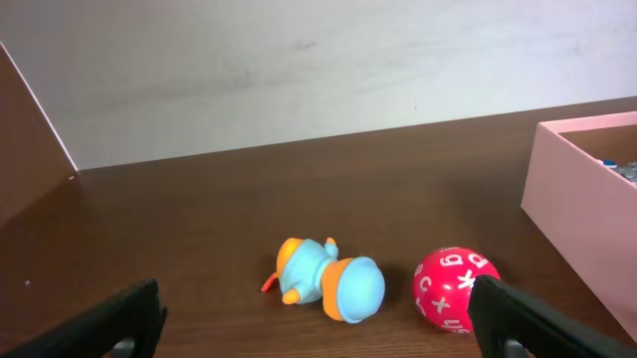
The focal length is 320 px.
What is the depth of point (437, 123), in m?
0.59
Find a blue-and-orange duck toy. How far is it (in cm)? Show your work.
Pixel: (315, 276)
Endpoints: (277, 256), (379, 304)
Apparent size = √((379 − 277)² + (304 − 256)²) = 113 px
Physical size ≈ 10.2 cm
Depth = focal length × physical size ÷ apparent size = 320 × 10.2 ÷ 113 = 28.9 cm
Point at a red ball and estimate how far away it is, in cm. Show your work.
Pixel: (448, 271)
Endpoints: (432, 322), (470, 249)
Apparent size = √((470 − 432)² + (322 − 249)²) = 82 px
Physical size ≈ 6.2 cm
Depth = focal length × physical size ÷ apparent size = 320 × 6.2 ÷ 82 = 24.2 cm
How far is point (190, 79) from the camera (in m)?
0.58
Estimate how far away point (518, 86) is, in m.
0.57
